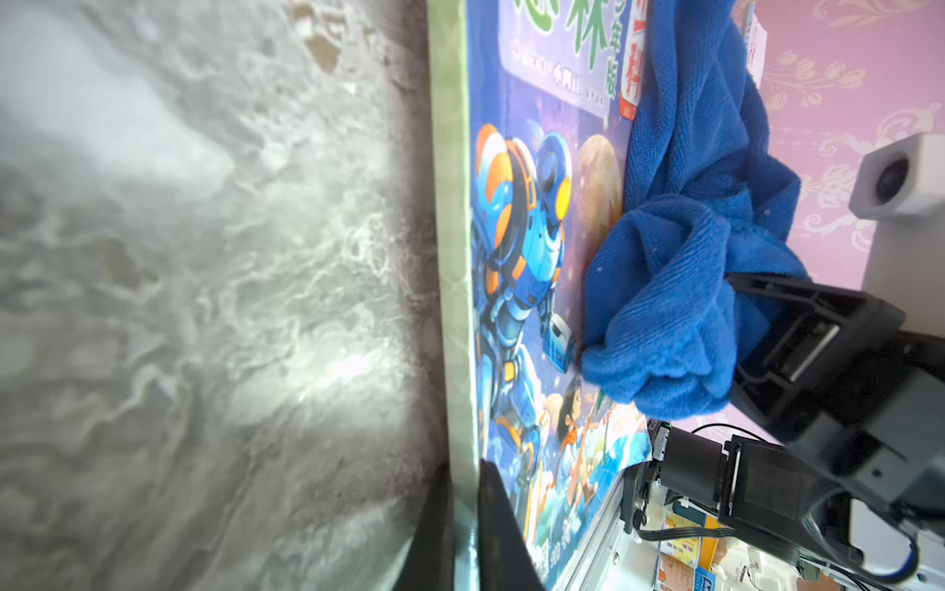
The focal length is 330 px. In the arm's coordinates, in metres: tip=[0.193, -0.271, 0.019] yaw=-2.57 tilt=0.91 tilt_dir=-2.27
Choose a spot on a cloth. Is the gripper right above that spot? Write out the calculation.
Cloth: pixel (638, 306)
Where the gripper would land: (452, 467)
Error right in the image: about 0.079 m
Error up in the image: about 0.034 m
Image right, in the arm's axes = (cos(yaw), sin(yaw)) = (cos(-2.57), sin(-2.57)) = (-0.841, -0.541)
Image up, in the arm's axes = (-sin(yaw), cos(yaw)) = (0.541, -0.841)
Move = error right * image right + error up * image up = 0.079 * (-0.841, -0.541) + 0.034 * (0.541, -0.841) = (-0.048, -0.071) m
Target = tip + move = (0.193, -0.271) + (-0.048, -0.071) = (0.145, -0.342) m
Length of the move = sqrt((-0.048)^2 + (-0.071)^2) = 0.086 m
Lined up (within 0.02 m)? 0.086 >= 0.02, so no
